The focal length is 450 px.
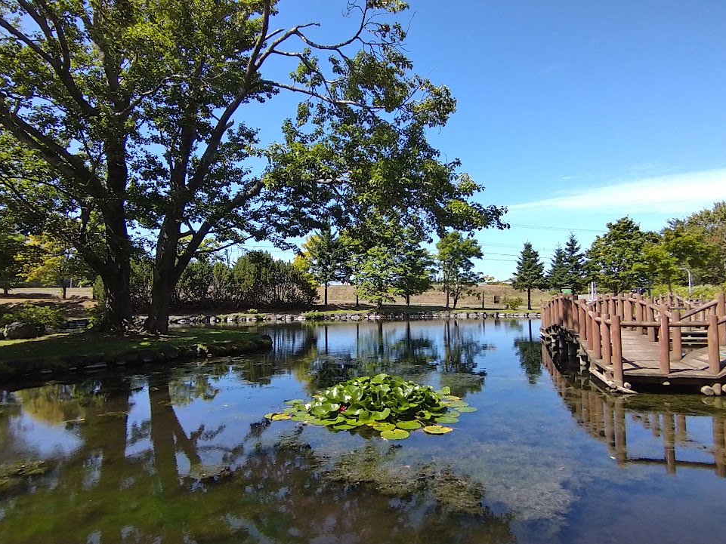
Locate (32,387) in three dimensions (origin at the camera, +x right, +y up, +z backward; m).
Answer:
(-7.33, -2.56, -10.21)

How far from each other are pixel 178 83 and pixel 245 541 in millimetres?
14683

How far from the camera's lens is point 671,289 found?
31.9m

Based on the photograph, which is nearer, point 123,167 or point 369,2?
point 369,2

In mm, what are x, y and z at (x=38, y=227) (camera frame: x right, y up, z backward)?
(-9694, 1333, -13750)

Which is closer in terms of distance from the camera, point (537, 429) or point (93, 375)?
point (537, 429)

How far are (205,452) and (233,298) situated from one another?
33.3m

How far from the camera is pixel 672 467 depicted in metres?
5.00

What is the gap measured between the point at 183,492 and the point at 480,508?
2935mm

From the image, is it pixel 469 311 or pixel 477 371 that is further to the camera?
pixel 469 311

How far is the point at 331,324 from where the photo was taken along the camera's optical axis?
104ft

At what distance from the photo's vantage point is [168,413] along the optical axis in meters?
7.96

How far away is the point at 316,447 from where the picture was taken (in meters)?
5.99

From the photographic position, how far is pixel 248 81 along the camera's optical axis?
49.9 ft

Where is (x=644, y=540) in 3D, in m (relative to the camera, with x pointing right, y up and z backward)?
(2.21, -2.11, -3.53)

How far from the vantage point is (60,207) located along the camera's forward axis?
47.5ft

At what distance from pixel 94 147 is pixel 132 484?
1194cm

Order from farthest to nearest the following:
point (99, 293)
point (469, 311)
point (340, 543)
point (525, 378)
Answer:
point (469, 311), point (99, 293), point (525, 378), point (340, 543)

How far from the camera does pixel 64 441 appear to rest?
6.48m

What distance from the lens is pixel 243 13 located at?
15530 millimetres

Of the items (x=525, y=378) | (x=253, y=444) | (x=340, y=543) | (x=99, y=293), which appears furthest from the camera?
(x=99, y=293)

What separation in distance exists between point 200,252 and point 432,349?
376 inches

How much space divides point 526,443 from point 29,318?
57.2 feet
